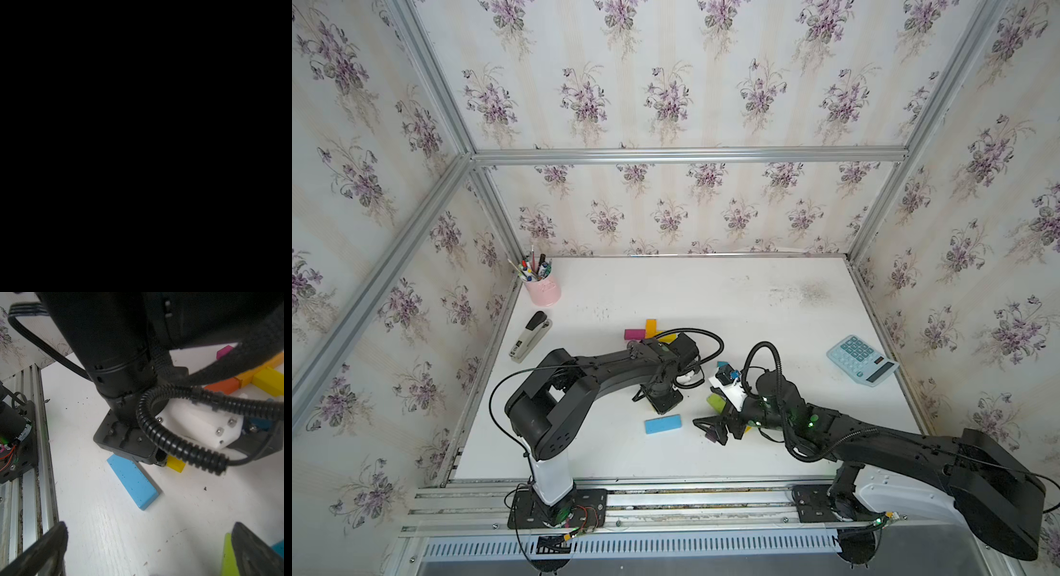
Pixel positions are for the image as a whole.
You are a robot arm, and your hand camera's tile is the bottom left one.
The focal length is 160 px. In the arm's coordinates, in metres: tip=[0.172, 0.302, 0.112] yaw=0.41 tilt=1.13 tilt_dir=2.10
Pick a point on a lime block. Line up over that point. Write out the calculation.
Lime block: pixel (229, 563)
Where the gripper would land: (170, 549)
Gap right in the image ≈ 0.054 m
Gap up in the image ≈ -0.011 m
Image right, in the arm's axes = (cos(yaw), sin(yaw)) = (cos(0.41), sin(0.41)) = (0.917, 0.399)
Image up, in the arm's axes = (-sin(yaw), cos(yaw)) = (-0.399, 0.917)
Move = gap right × image right + gap up × image up = 0.054 × (0.917, 0.399) + (-0.011) × (-0.399, 0.917) = (0.054, 0.011) m
New position = tip + move = (0.172, 0.302) + (0.054, 0.011) = (0.226, 0.313) m
Length of the move = √(0.054² + 0.011²) = 0.055 m
Lined up before the move (within 0.02 m)? 0.055 ≥ 0.02, so no
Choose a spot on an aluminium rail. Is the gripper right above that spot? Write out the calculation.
Aluminium rail: pixel (44, 456)
Where the gripper would land: (170, 549)
Gap right in the image ≈ -0.220 m
Gap up in the image ≈ 0.137 m
Image right, in the arm's axes = (cos(yaw), sin(yaw)) = (cos(0.41), sin(0.41)) = (0.917, 0.399)
Image up, in the arm's axes = (-sin(yaw), cos(yaw)) = (-0.399, 0.917)
Move = gap right × image right + gap up × image up = -0.220 × (0.917, 0.399) + 0.137 × (-0.399, 0.917) = (-0.256, 0.038) m
New position = tip + move = (0.172, 0.302) + (-0.256, 0.038) = (-0.084, 0.340) m
Length of the move = √((-0.256)² + 0.038²) = 0.259 m
Lined up (within 0.02 m)? 0.259 ≥ 0.02, so no
